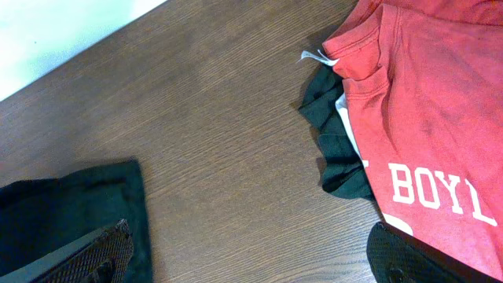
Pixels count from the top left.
After going 3 inches forward, am I still short of the dark garment near (344, 181)? (Y/N) -> Y
What distance separates the T-shirt near (418, 66) from the camera (inches)? Round it. Digits only. -> 11
Which way to the T-shirt near (418, 66) from the tool tip, left or right? -> right
